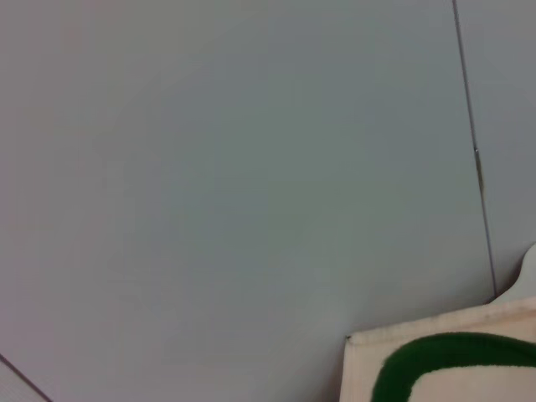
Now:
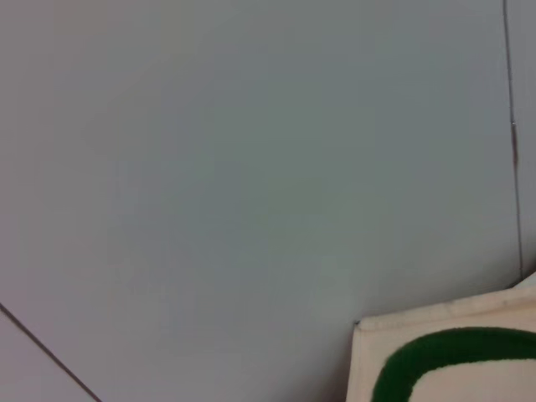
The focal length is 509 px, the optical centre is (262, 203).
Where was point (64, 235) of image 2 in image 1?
[44, 271]
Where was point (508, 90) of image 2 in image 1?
[469, 119]
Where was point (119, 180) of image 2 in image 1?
[96, 217]
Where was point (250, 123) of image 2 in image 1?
[222, 159]
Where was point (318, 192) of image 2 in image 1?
[291, 221]
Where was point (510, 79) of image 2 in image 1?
[470, 109]
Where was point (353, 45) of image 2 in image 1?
[316, 84]
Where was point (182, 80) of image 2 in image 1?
[154, 121]
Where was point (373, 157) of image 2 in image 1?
[342, 187]
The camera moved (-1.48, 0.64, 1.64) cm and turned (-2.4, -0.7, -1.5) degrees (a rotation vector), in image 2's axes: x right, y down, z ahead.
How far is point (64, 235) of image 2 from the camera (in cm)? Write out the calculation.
Same point in image 1: (44, 271)
Lens distortion: small
Without the rotation = (44, 271) rotated by (2.4, 0.7, 1.5) degrees = (51, 244)
Disparity in x = 51 - 64 = -13 px
Pixels from centre = 51 - 262 = -211 px
Depth = (focal length * move right - pixels from centre * move ahead) / disparity = (509 * (-1.48) - (-211) * 1.64) / (-13) = (-753.32 - (-346.04)) / (-13) = -407.28 / (-13) = 31.3 cm
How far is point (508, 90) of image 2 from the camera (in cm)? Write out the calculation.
Same point in image 1: (469, 119)
Lens distortion: small
Without the rotation = (469, 119) rotated by (2.4, 0.7, 1.5) degrees = (480, 102)
Disparity in x = 480 - 508 = -28 px
Pixels from centre = 480 - 262 = 218 px
Depth = (focal length * move right - pixels from centre * move ahead) / disparity = (509 * (-1.48) - 218 * 1.64) / (-28) = (-753.32 - 357.52) / (-28) = -1110.84 / (-28) = 39.7 cm
